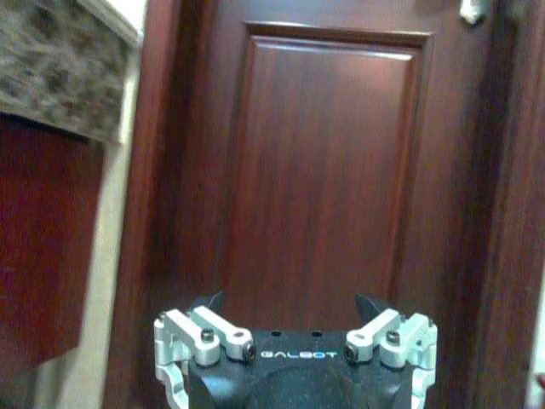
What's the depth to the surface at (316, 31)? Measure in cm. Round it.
65

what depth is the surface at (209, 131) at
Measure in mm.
695

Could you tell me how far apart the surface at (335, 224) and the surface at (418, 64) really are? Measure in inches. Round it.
12

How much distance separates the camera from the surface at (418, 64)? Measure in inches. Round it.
24

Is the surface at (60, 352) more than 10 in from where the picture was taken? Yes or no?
Yes

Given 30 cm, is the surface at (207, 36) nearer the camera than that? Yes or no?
No

